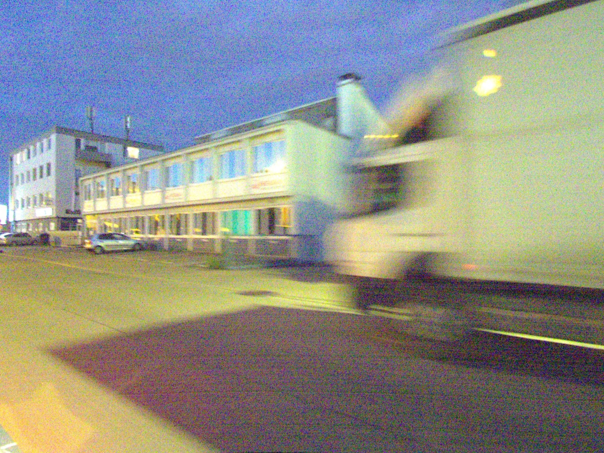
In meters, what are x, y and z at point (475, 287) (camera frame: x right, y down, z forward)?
(2.23, 0.77, 5.07)

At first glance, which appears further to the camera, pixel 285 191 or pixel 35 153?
pixel 35 153

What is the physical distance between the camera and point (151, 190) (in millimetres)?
28023

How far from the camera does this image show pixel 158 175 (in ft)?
89.3

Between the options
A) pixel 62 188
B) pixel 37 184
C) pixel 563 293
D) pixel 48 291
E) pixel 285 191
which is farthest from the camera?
pixel 37 184

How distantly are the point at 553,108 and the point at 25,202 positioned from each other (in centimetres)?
5899

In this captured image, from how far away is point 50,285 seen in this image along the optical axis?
40.4 ft

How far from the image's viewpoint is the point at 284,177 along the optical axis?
62.3 feet

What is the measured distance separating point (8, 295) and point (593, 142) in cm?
1264

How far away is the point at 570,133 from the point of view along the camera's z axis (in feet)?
12.5

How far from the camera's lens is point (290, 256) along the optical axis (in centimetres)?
1821

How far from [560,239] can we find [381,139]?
2476mm

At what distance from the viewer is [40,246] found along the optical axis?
39528 millimetres

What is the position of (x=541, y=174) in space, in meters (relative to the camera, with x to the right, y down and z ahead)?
(2.39, -0.51, 3.96)

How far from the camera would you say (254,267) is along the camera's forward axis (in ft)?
54.3

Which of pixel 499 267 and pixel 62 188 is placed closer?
pixel 499 267

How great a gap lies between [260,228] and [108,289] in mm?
10824

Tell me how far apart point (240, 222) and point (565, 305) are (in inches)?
742

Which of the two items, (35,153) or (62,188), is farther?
(35,153)

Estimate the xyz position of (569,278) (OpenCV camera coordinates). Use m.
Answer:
(2.54, 0.48, 3.80)

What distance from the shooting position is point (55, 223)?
41.1 meters

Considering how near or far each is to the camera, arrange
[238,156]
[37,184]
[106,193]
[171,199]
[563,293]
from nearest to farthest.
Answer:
[563,293], [238,156], [171,199], [106,193], [37,184]

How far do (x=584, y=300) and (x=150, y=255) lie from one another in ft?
85.7
